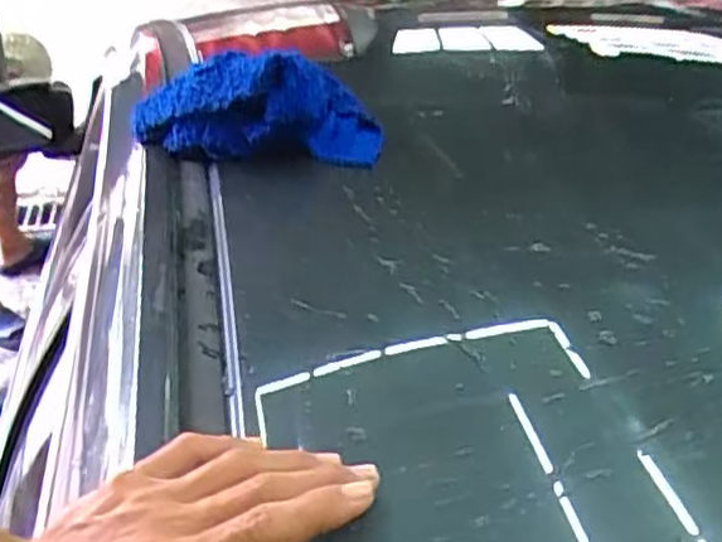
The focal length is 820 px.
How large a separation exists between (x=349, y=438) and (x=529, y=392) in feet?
0.347

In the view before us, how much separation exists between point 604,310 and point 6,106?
1.786m

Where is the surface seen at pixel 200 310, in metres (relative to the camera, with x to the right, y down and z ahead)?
(-0.105, 0.026, 0.543)

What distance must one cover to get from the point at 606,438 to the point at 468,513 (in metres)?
0.091

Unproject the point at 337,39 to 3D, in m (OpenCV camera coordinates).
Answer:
(-0.056, -0.540, 1.921)

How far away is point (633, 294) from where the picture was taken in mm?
531

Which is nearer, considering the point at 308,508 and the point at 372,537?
the point at 308,508

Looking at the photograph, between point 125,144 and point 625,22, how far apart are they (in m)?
1.186

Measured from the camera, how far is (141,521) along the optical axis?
14.27 inches

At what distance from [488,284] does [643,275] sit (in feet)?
0.353

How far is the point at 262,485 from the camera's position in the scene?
0.370m

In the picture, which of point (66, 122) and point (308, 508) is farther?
point (66, 122)

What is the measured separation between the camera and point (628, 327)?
0.502 meters

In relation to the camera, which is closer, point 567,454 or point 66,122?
point 567,454

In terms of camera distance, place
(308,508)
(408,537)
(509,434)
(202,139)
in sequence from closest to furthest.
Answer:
(308,508), (408,537), (509,434), (202,139)

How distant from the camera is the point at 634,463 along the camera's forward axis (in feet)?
1.356

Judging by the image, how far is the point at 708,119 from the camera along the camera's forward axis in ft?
5.445

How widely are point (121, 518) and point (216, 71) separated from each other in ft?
1.431

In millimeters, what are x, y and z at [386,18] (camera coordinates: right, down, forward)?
(50, -501, 1626)

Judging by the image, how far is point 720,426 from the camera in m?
0.436

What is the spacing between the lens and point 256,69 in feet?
2.308

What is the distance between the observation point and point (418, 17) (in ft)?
5.075

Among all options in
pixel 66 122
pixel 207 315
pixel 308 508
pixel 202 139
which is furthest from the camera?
pixel 66 122
